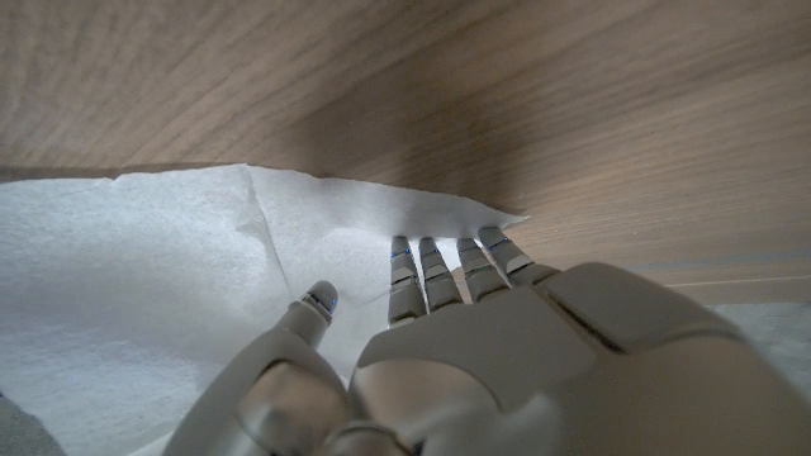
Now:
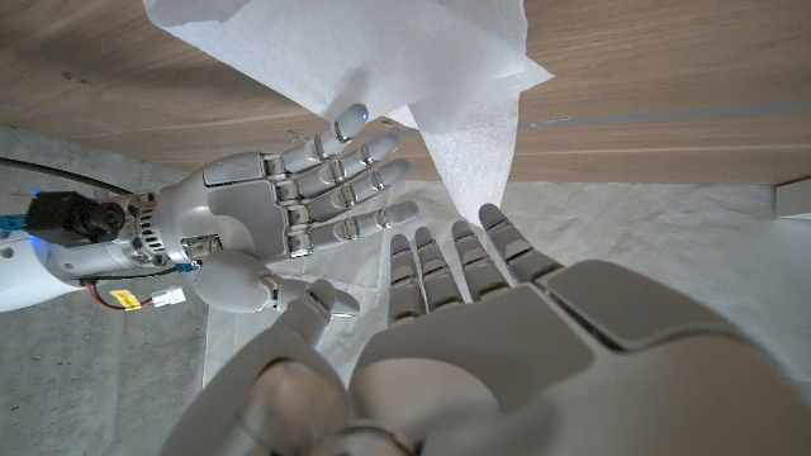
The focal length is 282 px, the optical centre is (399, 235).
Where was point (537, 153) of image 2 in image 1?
hidden
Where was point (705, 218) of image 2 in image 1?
out of view
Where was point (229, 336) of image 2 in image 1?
out of view
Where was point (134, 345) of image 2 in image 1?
out of view
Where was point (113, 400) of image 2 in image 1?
out of view
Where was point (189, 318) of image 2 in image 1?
out of view
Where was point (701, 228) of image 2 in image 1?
out of view
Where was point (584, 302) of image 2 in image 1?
on the gripper
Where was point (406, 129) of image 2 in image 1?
hidden
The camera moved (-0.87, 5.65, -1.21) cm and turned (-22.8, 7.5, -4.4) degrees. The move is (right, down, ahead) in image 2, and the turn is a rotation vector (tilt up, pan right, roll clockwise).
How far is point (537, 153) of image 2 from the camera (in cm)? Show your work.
Match in image 1: hidden, so can't triangulate
Depth ≈ 41.5 cm
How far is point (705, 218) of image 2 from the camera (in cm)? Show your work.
Match in image 1: out of view, so can't triangulate
Depth ≈ 44.6 cm
